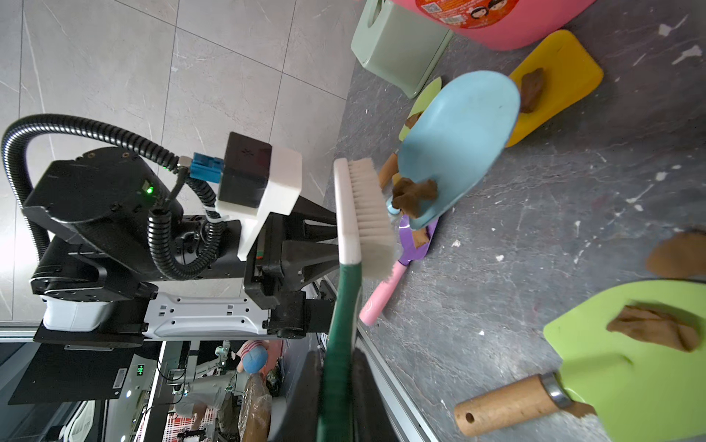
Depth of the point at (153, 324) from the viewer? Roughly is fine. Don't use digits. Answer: Thirty-nine centimetres
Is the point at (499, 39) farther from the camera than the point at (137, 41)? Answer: No
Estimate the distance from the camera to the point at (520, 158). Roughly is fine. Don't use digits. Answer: Twenty-four centimetres
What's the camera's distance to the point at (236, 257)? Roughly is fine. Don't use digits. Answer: Twenty-one centimetres
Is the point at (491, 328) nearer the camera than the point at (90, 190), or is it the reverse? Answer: The point at (90, 190)
